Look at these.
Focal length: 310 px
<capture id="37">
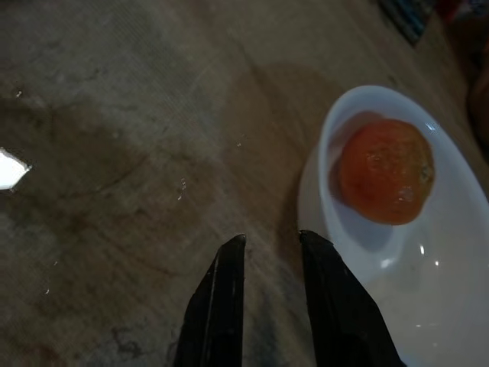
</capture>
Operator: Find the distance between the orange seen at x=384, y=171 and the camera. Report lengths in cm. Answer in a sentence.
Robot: The range from the camera to the orange seen at x=384, y=171 is 16.4 cm.
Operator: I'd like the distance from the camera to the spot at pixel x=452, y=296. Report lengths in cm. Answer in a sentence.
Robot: Relative to the camera, the spot at pixel x=452, y=296 sits at a depth of 19.5 cm.
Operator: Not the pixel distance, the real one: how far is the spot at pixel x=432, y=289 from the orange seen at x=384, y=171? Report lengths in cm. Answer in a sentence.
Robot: The spot at pixel x=432, y=289 and the orange seen at x=384, y=171 sit about 10.0 cm from each other.
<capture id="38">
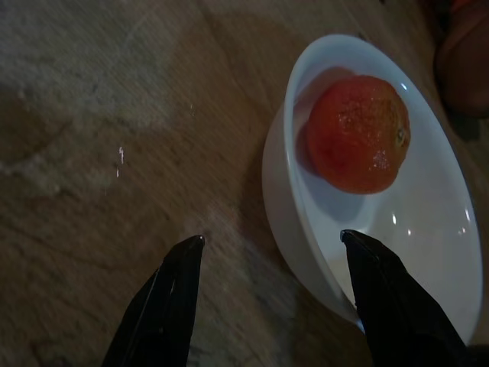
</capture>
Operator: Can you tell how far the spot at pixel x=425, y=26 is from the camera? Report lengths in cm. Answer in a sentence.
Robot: The distance between the camera and the spot at pixel x=425, y=26 comes out to 39.7 cm.
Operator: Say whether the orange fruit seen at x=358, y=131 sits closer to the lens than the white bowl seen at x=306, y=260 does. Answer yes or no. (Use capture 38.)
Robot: no
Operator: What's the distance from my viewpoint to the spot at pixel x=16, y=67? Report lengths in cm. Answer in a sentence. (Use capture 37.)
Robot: From the lens, the spot at pixel x=16, y=67 is about 12.1 cm away.
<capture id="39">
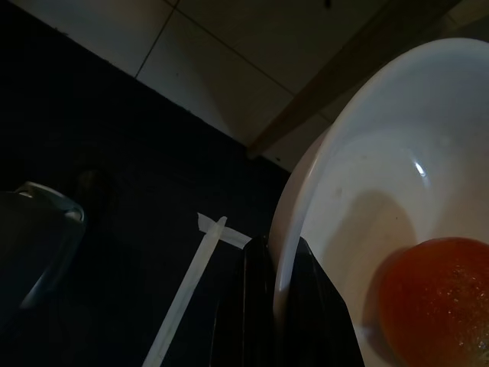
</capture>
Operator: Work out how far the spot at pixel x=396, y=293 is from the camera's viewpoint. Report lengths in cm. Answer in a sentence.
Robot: Along the camera's viewing axis, the spot at pixel x=396, y=293 is 12.7 cm out.
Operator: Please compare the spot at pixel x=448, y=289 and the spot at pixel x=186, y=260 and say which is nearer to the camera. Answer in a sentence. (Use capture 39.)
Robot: The spot at pixel x=448, y=289 and the spot at pixel x=186, y=260 differ in depth, and the closer of them is the spot at pixel x=448, y=289.
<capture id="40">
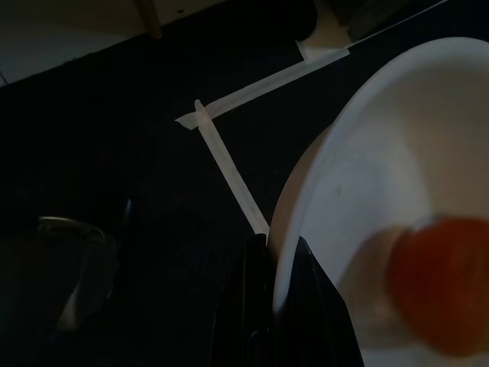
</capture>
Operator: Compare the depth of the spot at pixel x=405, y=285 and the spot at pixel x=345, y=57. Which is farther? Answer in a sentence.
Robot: As for the spot at pixel x=405, y=285 and the spot at pixel x=345, y=57, the farther away is the spot at pixel x=345, y=57.
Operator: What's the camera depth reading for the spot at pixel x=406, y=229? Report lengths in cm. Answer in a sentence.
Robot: The depth of the spot at pixel x=406, y=229 is 14.1 cm.
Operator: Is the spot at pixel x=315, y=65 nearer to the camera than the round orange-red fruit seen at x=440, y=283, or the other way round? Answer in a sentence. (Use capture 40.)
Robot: Comparing how far the round orange-red fruit seen at x=440, y=283 and the spot at pixel x=315, y=65 are from the camera, the nearer is the round orange-red fruit seen at x=440, y=283.
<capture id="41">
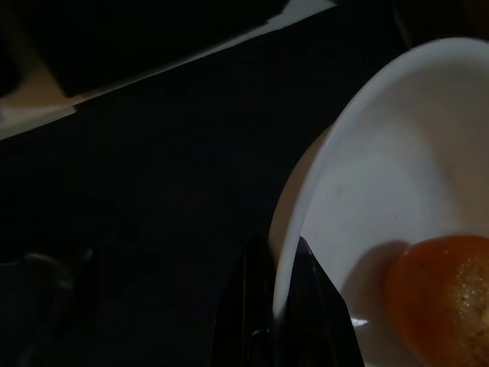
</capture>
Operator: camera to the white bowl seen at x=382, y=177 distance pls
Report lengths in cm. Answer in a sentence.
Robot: Relative to the camera, the white bowl seen at x=382, y=177 sits at a depth of 13.3 cm.
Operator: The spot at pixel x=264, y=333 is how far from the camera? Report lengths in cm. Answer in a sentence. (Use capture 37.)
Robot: The distance between the lens and the spot at pixel x=264, y=333 is 14.1 cm.
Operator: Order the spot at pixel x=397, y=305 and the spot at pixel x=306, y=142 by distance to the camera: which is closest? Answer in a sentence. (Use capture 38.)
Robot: Of the spot at pixel x=397, y=305 and the spot at pixel x=306, y=142, the shallower in depth is the spot at pixel x=397, y=305.
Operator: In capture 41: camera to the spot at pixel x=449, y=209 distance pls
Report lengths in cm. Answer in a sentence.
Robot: The picture puts the spot at pixel x=449, y=209 at a depth of 15.0 cm.
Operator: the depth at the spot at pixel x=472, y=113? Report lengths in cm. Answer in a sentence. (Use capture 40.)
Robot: The depth of the spot at pixel x=472, y=113 is 11.8 cm.
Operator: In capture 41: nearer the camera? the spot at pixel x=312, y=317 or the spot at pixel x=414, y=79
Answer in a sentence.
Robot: Of the spot at pixel x=414, y=79 and the spot at pixel x=312, y=317, the one nearer the lens is the spot at pixel x=312, y=317.
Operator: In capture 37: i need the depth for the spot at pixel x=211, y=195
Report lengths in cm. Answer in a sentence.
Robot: The z-distance from the camera to the spot at pixel x=211, y=195 is 14.8 cm.
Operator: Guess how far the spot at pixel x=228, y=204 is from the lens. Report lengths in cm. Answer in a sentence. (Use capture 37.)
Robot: From the lens, the spot at pixel x=228, y=204 is about 15.1 cm away.
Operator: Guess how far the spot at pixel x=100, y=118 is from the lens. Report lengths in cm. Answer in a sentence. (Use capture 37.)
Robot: The camera is separated from the spot at pixel x=100, y=118 by 13.2 cm.
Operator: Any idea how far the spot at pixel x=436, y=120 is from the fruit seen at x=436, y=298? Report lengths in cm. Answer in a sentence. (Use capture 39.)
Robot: The distance from the spot at pixel x=436, y=120 to the fruit seen at x=436, y=298 is 7.3 cm.
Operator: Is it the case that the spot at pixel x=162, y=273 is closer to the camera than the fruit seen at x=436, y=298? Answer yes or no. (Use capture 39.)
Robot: no
